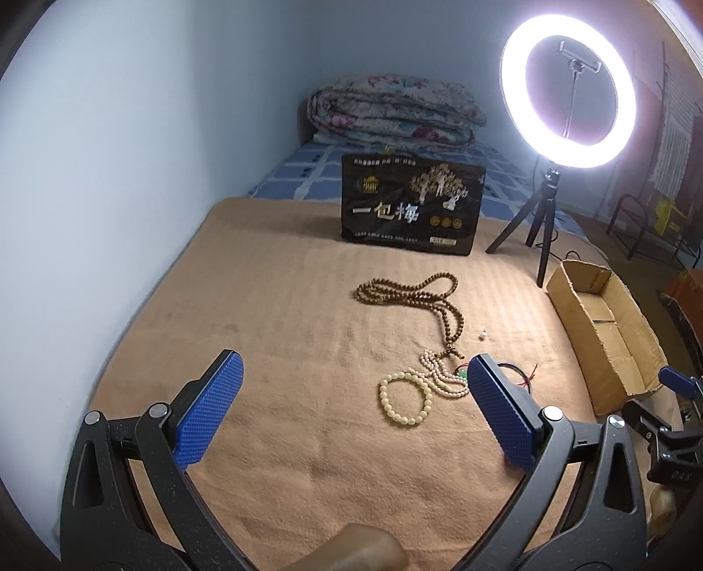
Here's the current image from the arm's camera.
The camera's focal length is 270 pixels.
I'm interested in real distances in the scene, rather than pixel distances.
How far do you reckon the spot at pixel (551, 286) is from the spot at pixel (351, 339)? 34.7 cm.
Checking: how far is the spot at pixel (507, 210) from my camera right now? 64.7 cm.
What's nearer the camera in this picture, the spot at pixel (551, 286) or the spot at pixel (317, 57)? The spot at pixel (551, 286).
